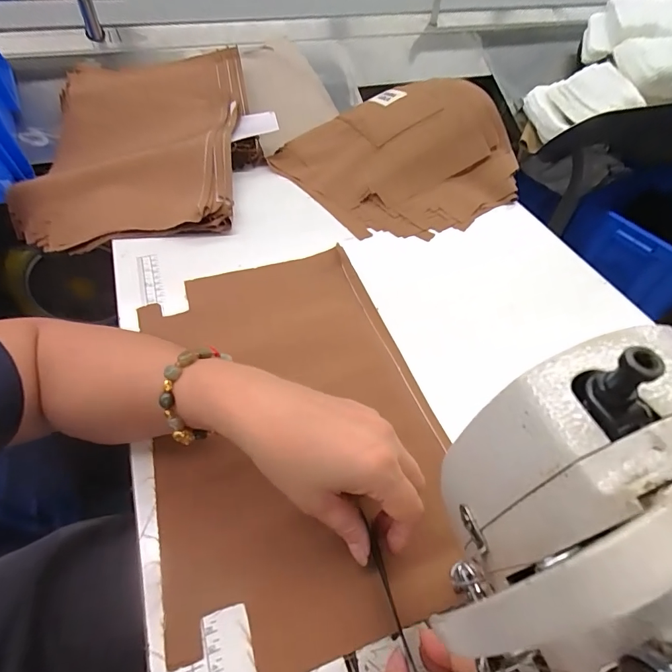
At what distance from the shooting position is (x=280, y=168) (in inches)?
23.42

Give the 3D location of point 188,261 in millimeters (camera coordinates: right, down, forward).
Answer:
(-168, -85, 466)

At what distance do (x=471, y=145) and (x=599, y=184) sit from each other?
2.674 ft

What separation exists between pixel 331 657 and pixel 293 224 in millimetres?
441

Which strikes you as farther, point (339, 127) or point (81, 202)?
point (339, 127)

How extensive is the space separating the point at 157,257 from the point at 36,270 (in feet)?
1.395

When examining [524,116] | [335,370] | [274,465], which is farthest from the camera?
[524,116]

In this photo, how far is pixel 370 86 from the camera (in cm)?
83.0

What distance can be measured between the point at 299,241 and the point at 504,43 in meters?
0.878

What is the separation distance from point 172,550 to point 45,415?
5.77 inches

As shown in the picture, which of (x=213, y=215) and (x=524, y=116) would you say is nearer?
(x=213, y=215)

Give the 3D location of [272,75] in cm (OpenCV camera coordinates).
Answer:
(-12.7, -52.2, 81.7)

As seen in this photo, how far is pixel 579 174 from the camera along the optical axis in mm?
1181

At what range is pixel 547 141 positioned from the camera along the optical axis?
86.1cm

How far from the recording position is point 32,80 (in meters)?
0.696

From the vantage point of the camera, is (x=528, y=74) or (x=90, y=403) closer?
(x=90, y=403)

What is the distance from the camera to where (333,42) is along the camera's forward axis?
85.8 centimetres

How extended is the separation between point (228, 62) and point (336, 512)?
77.6cm

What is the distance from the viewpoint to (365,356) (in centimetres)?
38.5

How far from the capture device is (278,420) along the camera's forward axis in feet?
0.798

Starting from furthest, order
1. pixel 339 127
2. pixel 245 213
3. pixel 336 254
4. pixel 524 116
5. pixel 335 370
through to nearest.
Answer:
pixel 524 116 > pixel 339 127 > pixel 245 213 > pixel 336 254 > pixel 335 370

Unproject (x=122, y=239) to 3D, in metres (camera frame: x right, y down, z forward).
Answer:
(-0.252, -0.114, 0.481)

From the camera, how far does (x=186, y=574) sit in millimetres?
276
